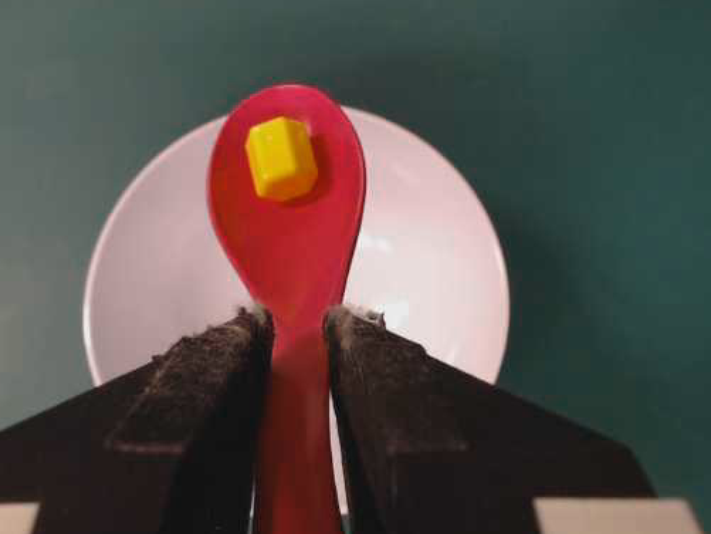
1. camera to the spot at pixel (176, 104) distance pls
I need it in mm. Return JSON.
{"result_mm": 432}
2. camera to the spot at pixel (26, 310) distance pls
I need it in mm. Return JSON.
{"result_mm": 406}
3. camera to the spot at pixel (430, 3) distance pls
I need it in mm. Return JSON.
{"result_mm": 442}
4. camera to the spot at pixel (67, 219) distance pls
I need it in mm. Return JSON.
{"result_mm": 418}
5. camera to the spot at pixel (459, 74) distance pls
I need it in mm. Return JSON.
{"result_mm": 431}
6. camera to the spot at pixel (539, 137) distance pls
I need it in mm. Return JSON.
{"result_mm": 420}
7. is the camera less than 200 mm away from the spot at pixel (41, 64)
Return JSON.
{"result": false}
